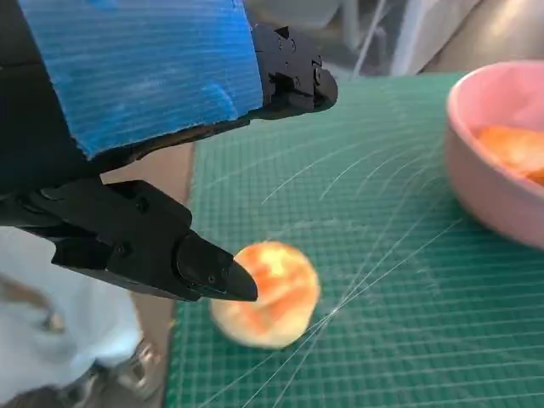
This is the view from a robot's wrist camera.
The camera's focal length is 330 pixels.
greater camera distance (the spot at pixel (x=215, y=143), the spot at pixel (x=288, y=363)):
The spot at pixel (x=215, y=143)
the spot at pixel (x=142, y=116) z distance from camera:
2.2 in
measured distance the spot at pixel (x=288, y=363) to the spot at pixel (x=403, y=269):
4.8 in
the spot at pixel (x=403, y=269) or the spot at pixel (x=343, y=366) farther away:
The spot at pixel (x=403, y=269)
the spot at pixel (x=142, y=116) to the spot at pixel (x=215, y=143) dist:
13.3 in
